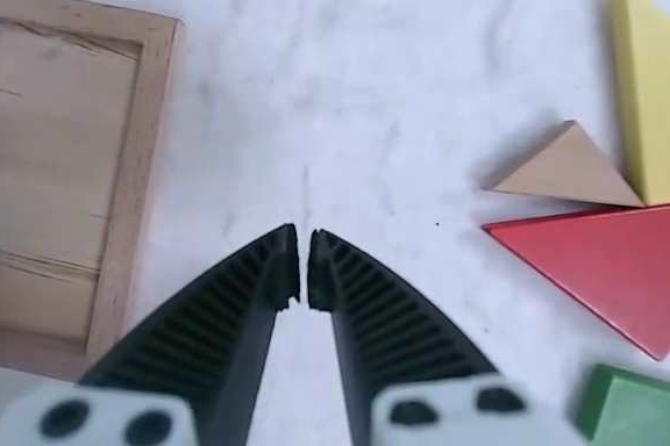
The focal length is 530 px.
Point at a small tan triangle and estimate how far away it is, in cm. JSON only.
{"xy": [569, 173], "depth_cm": 15.6}
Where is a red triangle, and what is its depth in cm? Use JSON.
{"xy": [605, 259], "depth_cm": 15.8}
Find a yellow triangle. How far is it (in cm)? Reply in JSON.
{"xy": [650, 99], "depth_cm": 15.6}
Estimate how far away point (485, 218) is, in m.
0.168
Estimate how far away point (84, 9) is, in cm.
16.7
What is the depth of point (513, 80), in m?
0.165
